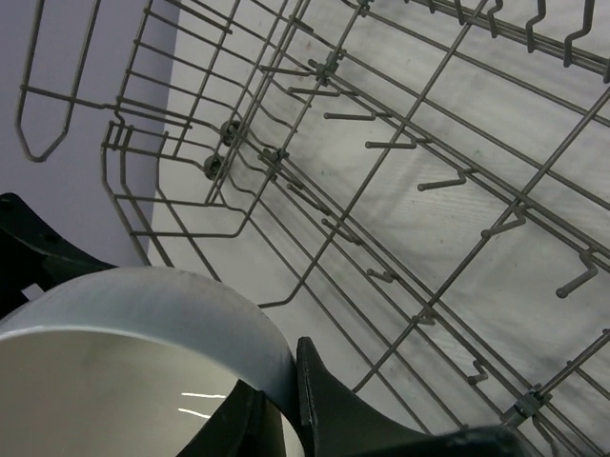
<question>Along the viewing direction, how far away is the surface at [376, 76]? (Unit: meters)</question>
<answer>0.375m</answer>
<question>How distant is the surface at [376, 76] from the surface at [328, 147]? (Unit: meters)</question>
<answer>0.085m</answer>
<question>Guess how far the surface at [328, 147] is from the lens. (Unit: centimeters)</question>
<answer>40.5cm</answer>
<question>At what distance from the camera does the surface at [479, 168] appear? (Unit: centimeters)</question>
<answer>28.3cm</answer>
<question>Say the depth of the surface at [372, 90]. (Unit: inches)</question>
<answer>14.9in</answer>
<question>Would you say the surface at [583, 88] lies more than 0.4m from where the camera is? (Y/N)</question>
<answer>N</answer>
